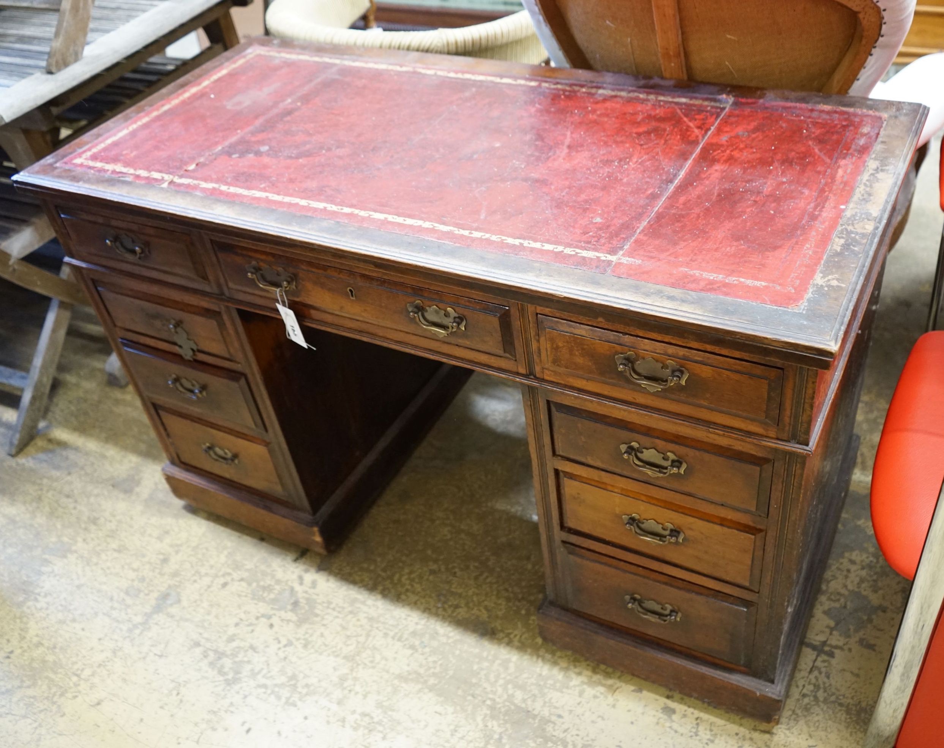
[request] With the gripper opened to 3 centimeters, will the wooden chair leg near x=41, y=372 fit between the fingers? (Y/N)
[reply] N
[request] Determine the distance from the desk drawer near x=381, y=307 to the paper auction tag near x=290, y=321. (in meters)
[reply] 0.171 meters
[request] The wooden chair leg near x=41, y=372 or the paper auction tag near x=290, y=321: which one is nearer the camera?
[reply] the paper auction tag
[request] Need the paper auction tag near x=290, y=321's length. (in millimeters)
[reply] 90 millimeters
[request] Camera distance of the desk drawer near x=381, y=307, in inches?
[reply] 75.1 inches
